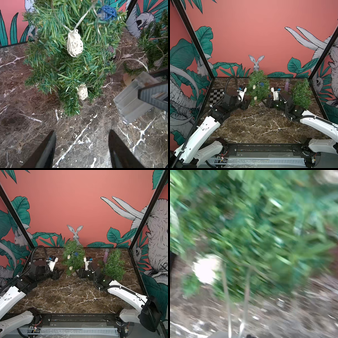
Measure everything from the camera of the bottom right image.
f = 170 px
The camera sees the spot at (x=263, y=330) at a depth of 32.5 centimetres.
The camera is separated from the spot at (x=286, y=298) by 33.3 centimetres.
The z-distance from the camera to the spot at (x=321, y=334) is 29.8 centimetres.
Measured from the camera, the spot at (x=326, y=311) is 30.8 centimetres away.
